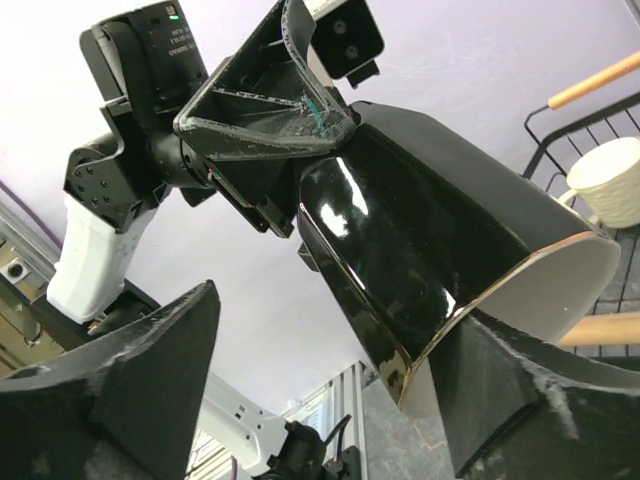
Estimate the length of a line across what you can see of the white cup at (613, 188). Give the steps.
Actual size ≈ 11.6 cm
Opposite edges: (590, 151), (635, 224)
Apparent size = √((635 - 590)² + (224 - 151)²) = 86 px
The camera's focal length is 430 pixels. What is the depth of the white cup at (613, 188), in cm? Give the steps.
Distance from the camera = focal length × actual size / apparent size = 430 × 11.6 / 86 = 58.0 cm
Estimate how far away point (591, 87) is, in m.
0.578
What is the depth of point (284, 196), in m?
0.254
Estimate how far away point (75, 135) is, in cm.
74.5
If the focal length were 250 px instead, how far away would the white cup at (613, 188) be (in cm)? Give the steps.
Distance from the camera = focal length × actual size / apparent size = 250 × 11.6 / 86 = 33.7 cm
